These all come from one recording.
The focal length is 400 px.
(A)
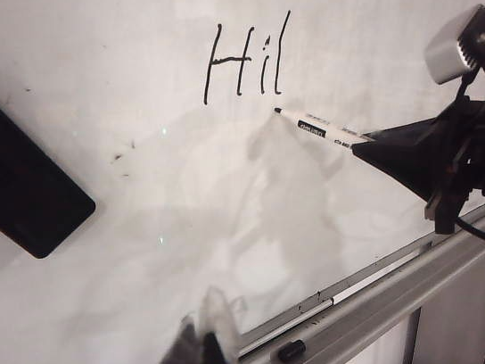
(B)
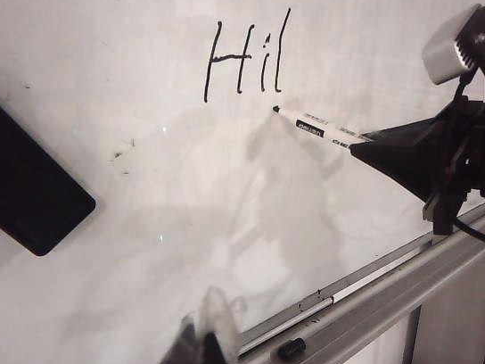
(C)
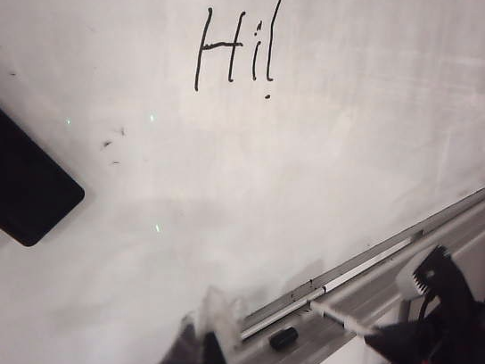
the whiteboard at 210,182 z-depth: 36.3 cm
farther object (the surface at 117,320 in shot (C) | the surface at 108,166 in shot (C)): The surface at 117,320 in shot (C)
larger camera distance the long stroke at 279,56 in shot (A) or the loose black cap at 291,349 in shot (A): The loose black cap
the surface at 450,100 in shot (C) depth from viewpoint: 65.4 cm
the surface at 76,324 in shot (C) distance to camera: 31.4 cm
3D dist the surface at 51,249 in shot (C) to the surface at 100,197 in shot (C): 4.8 cm
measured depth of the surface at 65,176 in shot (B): 25.1 cm
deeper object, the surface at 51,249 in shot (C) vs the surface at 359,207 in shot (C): The surface at 359,207 in shot (C)
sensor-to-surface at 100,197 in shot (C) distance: 29.6 cm
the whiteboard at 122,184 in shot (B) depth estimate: 30.0 cm
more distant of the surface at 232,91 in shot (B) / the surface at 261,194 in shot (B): The surface at 261,194 in shot (B)
